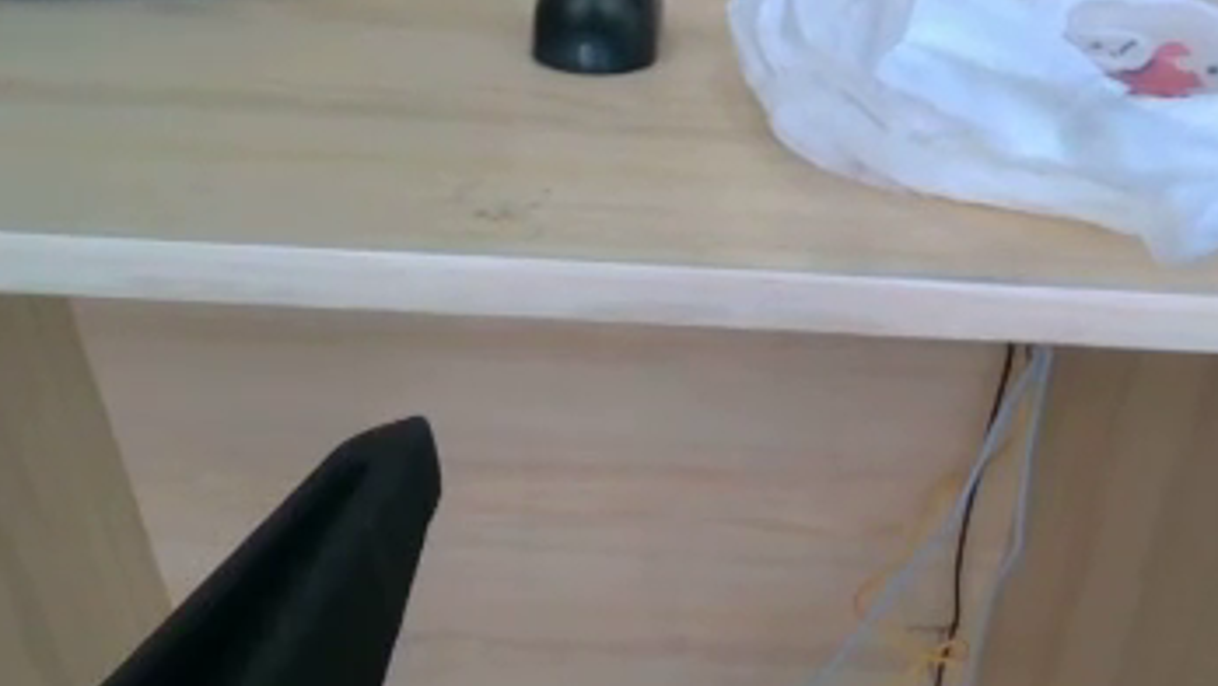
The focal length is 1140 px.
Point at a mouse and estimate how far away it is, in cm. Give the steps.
Location: (596, 40)
Endpoints: (537, 19), (659, 19)
Apparent size = 659 - 537 = 122 px
Real size ≈ 4.8 cm
Depth = focal length * real size / apparent size = 1140 * 4.8 / 122 = 44.9 cm
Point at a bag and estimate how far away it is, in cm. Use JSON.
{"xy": [1170, 43], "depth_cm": 44.0}
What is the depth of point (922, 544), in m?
0.934
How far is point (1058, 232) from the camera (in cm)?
34.9
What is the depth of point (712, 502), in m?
0.919
